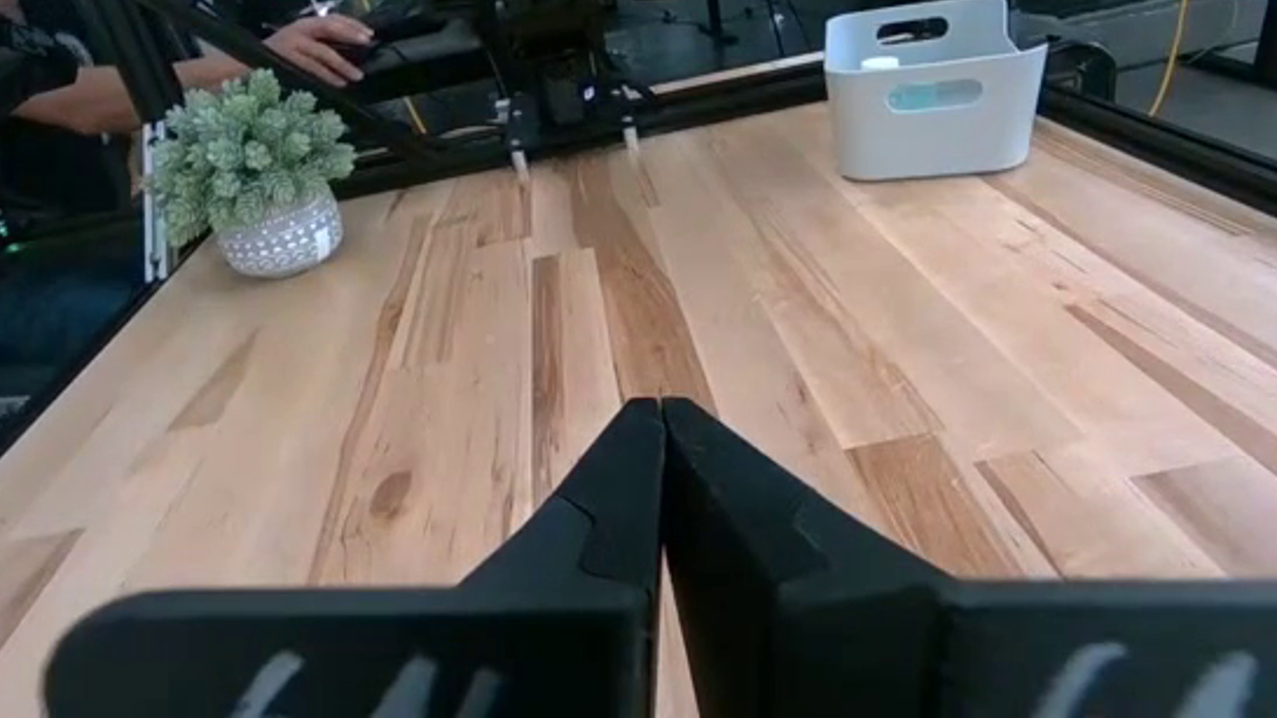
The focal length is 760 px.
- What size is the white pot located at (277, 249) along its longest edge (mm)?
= 87
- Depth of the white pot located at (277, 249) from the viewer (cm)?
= 56.4
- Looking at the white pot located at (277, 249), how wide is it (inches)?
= 2.0
